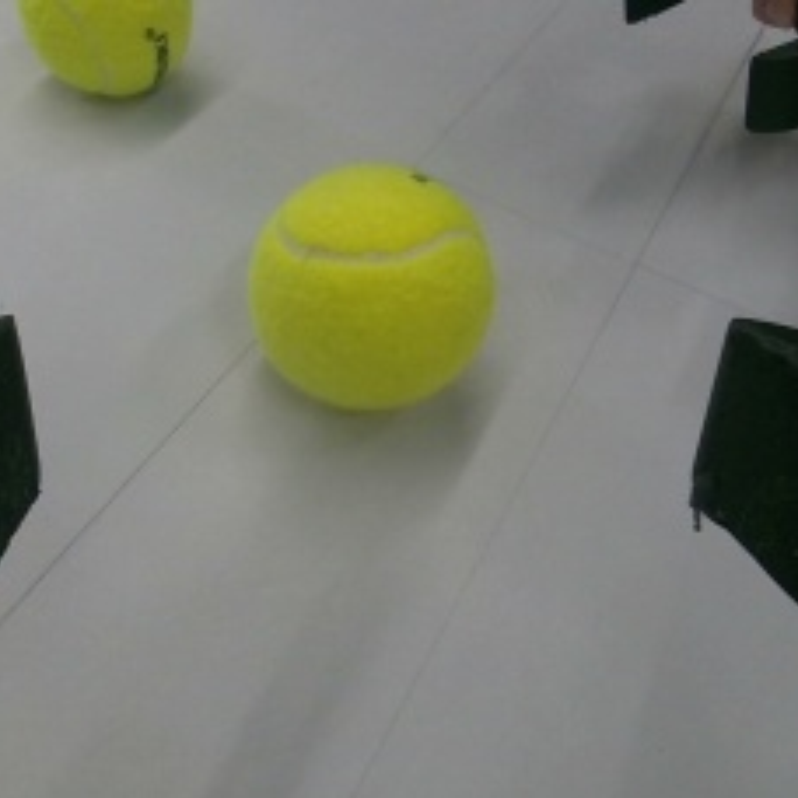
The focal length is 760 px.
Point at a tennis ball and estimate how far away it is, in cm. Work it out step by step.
Pixel: (372, 271)
Edge pixels: (250, 287), (491, 287)
Span in pixels = 491 - 250 = 241 px
Real span ≈ 6.2 cm
Distance = focal length × real span / span in pixels = 760 × 6.2 / 241 = 19.6 cm
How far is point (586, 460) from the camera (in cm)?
22.3
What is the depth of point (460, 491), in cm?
21.4
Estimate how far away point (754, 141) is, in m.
0.328
